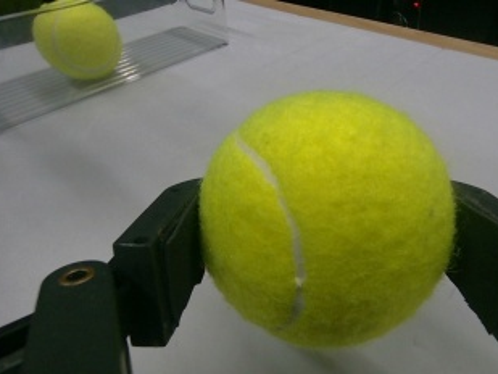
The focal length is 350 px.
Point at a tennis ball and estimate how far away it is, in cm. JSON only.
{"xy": [327, 202], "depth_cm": 6.4}
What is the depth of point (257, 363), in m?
0.14
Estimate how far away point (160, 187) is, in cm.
21.1
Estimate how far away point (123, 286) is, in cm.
6.6
